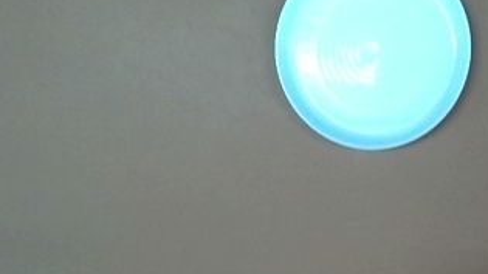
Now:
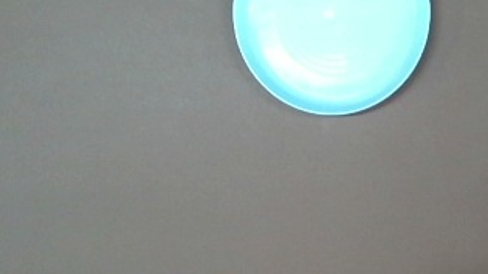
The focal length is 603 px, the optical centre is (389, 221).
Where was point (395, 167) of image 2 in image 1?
[423, 204]
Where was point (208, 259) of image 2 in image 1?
out of view
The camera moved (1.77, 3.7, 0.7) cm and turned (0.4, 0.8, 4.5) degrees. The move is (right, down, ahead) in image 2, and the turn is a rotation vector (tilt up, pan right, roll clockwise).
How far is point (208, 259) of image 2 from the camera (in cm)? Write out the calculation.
Same point in image 1: out of view, so can't triangulate
Depth by eye: about 61.9 cm
